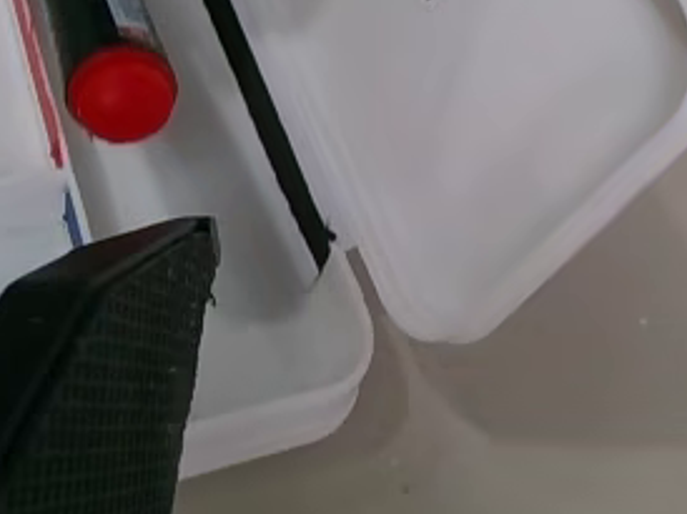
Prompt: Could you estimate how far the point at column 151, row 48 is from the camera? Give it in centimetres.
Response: 20.2

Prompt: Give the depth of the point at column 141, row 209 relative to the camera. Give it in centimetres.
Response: 22.9

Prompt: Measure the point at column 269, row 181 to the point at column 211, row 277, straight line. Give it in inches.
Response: 5.3

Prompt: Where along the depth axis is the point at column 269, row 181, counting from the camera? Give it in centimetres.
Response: 24.0

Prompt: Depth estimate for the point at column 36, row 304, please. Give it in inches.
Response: 3.0

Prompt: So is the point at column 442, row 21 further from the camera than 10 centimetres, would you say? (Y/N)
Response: Y

